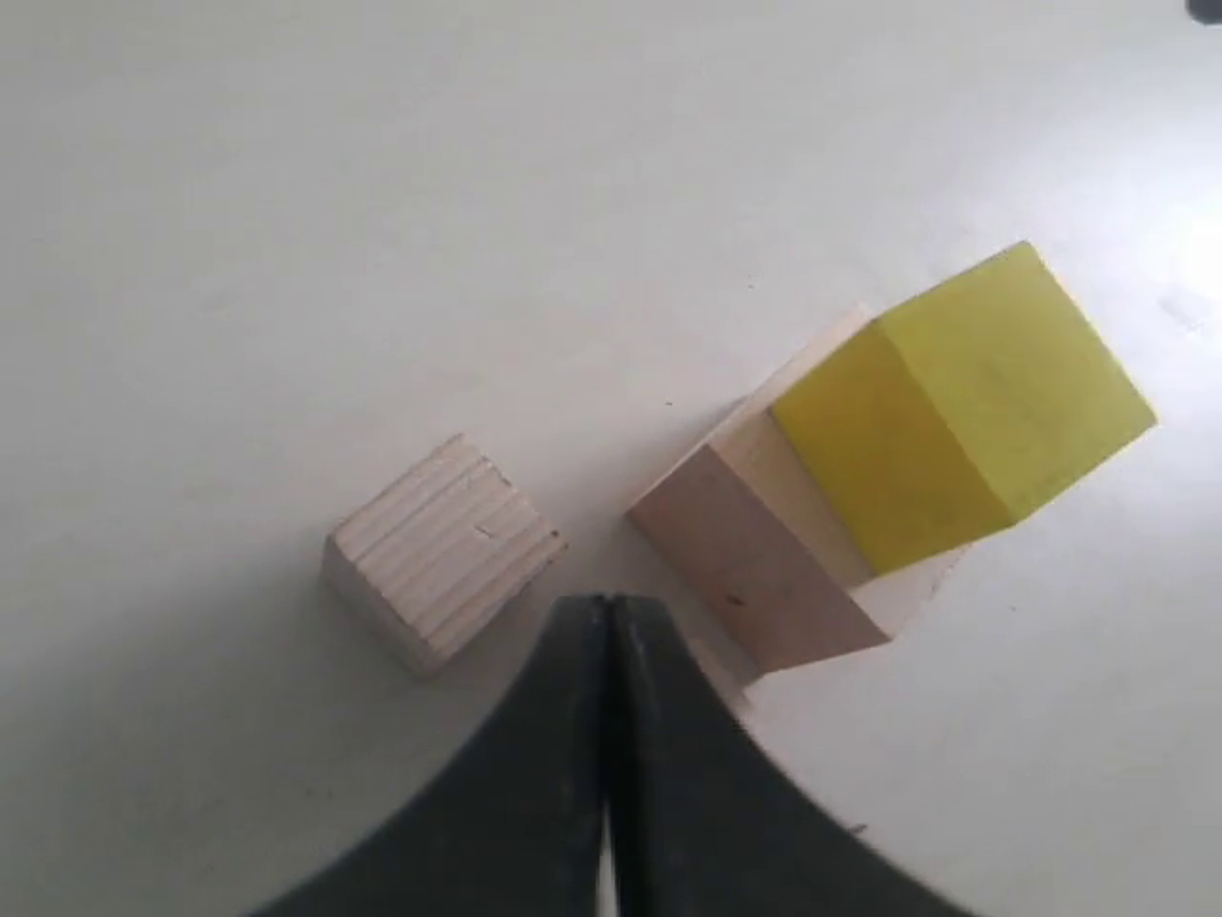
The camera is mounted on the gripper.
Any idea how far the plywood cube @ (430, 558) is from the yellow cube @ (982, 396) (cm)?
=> About 15.2 cm
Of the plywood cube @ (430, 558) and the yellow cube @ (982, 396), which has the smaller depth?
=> The yellow cube
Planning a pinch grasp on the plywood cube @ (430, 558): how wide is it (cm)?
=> About 5.7 cm
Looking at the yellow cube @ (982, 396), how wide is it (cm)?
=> About 5.7 cm
